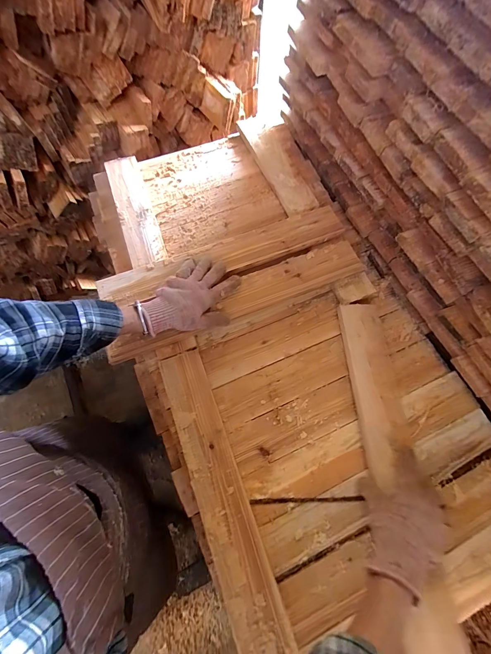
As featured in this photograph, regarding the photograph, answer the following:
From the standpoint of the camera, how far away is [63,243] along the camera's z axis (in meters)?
0.898

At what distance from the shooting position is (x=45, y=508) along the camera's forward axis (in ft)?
0.818

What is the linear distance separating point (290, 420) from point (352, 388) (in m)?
0.125

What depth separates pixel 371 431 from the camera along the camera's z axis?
0.480 m

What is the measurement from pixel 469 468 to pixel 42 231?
1.154 m

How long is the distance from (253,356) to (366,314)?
23.1cm

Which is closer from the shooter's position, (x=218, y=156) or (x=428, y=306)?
(x=428, y=306)

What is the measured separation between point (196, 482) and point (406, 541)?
0.282 metres

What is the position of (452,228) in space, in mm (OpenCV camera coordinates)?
(306, -145, 433)

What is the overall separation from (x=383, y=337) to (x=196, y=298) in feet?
1.171

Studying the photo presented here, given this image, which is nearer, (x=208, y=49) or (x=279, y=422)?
(x=279, y=422)

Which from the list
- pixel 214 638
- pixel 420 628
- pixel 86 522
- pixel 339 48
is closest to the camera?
pixel 86 522

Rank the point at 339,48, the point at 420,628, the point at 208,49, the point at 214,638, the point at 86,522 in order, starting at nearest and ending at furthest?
the point at 86,522 < the point at 420,628 < the point at 339,48 < the point at 208,49 < the point at 214,638

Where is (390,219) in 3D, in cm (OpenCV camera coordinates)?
(28.2, -21.0, 56.9)

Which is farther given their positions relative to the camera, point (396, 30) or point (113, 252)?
point (113, 252)

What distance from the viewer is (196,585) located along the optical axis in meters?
0.934

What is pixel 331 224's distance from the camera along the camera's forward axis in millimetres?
601

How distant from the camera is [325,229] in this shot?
0.594 metres

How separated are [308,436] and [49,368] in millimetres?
397

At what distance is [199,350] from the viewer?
0.518 m

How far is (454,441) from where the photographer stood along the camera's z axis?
49.4 cm

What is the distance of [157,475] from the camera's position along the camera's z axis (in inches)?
45.26

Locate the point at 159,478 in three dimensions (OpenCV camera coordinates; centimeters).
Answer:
(-33.3, 58.9, 113.8)
